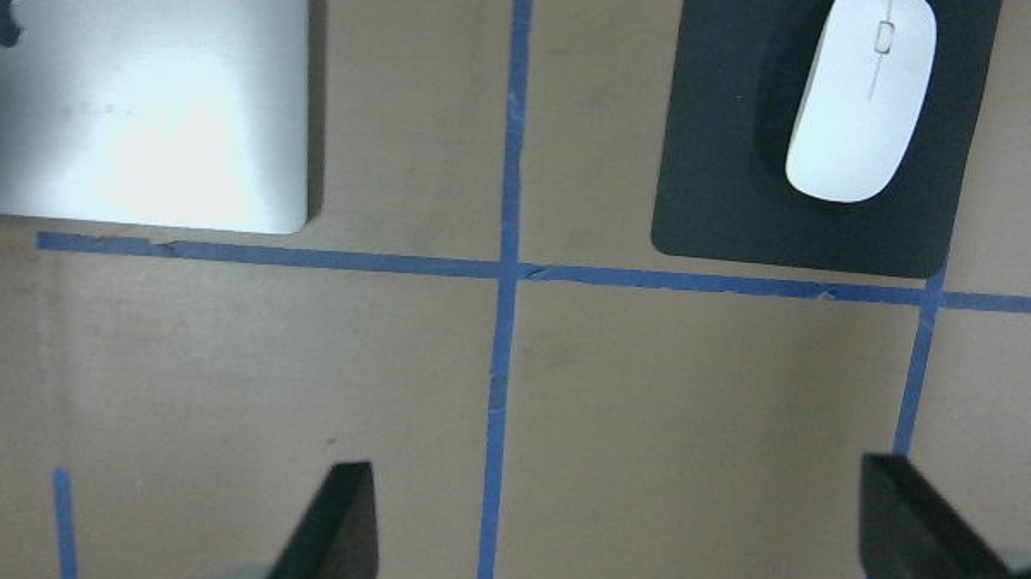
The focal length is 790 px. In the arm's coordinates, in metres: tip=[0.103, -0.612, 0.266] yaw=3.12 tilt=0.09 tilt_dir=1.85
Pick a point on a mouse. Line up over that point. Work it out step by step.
Mouse: pixel (865, 112)
Spot straight below the gripper: (564, 208)
Gap right in the picture ≈ 0.150 m
Gap up in the picture ≈ 0.051 m
Picture right, in the arm's axes = (cos(yaw), sin(yaw)) = (cos(3.12), sin(3.12)) = (-1.000, 0.022)
Picture up, in the arm's axes = (-sin(yaw), cos(yaw)) = (-0.022, -1.000)
Move = gap right × picture right + gap up × picture up = 0.150 × (-1.000, 0.022) + 0.051 × (-0.022, -1.000) = (-0.151, -0.048) m
Target = tip + move = (0.103, -0.612) + (-0.151, -0.048) = (-0.048, -0.660) m
Distance to move = √((-0.151)² + (-0.048)²) = 0.158 m
Lined up already (within 0.02 m)? 0.158 ≥ 0.02, so no
